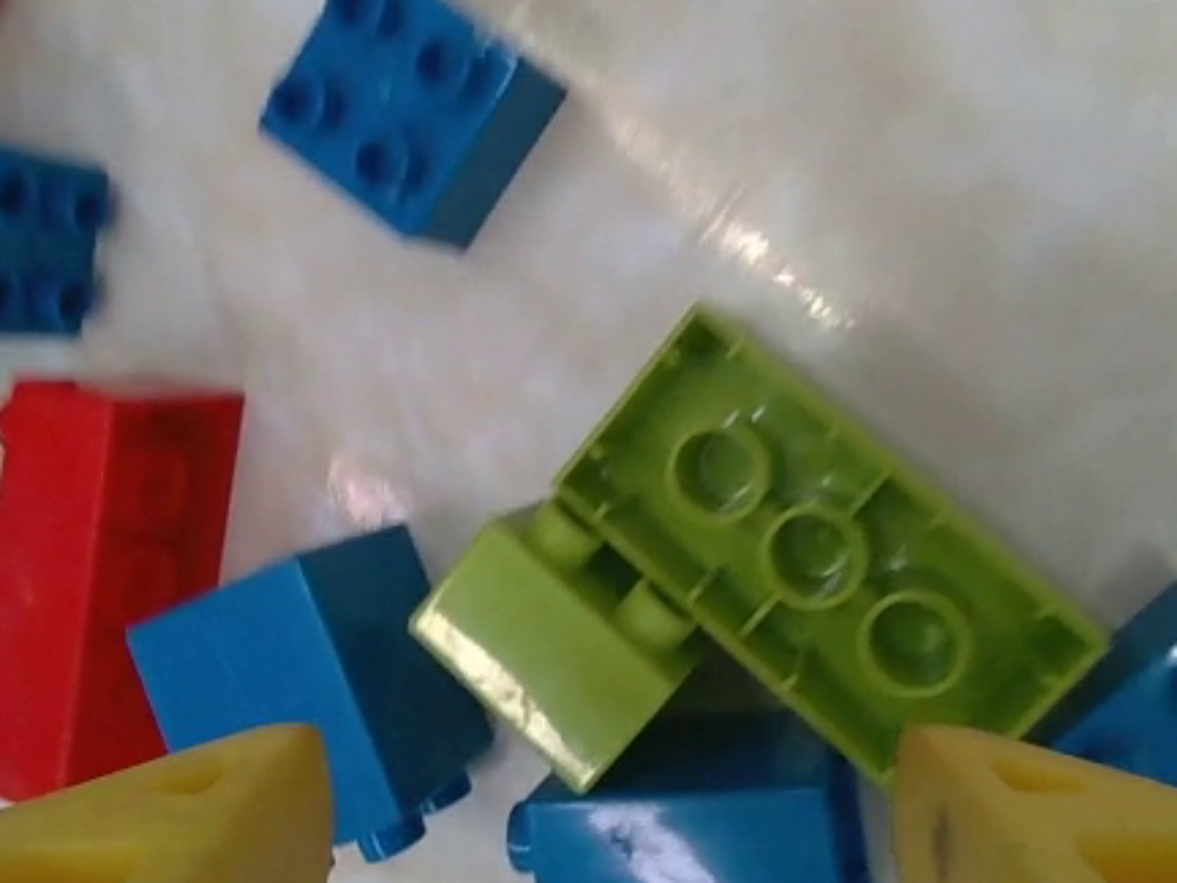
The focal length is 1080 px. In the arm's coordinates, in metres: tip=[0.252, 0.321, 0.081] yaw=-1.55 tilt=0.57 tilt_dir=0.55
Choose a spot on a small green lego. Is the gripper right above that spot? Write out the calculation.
Small green lego: pixel (551, 649)
Going straight down, the gripper lands at: (716, 665)
Offset right in the image ≈ -0.020 m
Offset up in the image ≈ 0.002 m
Image right, in the arm's axes = (cos(yaw), sin(yaw)) = (cos(-1.55), sin(-1.55)) = (0.021, -1.000)
Image up, in the arm's axes = (-sin(yaw), cos(yaw)) = (1.000, 0.021)
Move = offset right * image right + offset up * image up = -0.020 * (0.021, -1.000) + 0.002 * (1.000, 0.021) = (0.002, 0.020) m
Goal = tip + move = (0.252, 0.321) + (0.002, 0.020) = (0.254, 0.341) m
Length of the move = sqrt(0.002^2 + 0.020^2) = 0.02010 m
Lined up (within 0.02 m)? 0.02010 >= 0.02, so no
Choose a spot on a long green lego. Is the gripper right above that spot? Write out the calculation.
Long green lego: pixel (824, 568)
Going straight down, the gripper lands at: (716, 665)
Offset right in the image ≈ 0.012 m
Offset up in the image ≈ 0.012 m
Image right, in the arm's axes = (cos(yaw), sin(yaw)) = (cos(-1.55), sin(-1.55)) = (0.021, -1.000)
Image up, in the arm's axes = (-sin(yaw), cos(yaw)) = (1.000, 0.021)
Move = offset right * image right + offset up * image up = 0.012 * (0.021, -1.000) + 0.012 * (1.000, 0.021) = (0.012, -0.012) m
Goal = tip + move = (0.252, 0.321) + (0.012, -0.012) = (0.264, 0.309) m
Length of the move = sqrt(0.012^2 + (-0.012)^2) = 0.017 m
Lined up (within 0.02 m)? 0.017 < 0.02, so yes
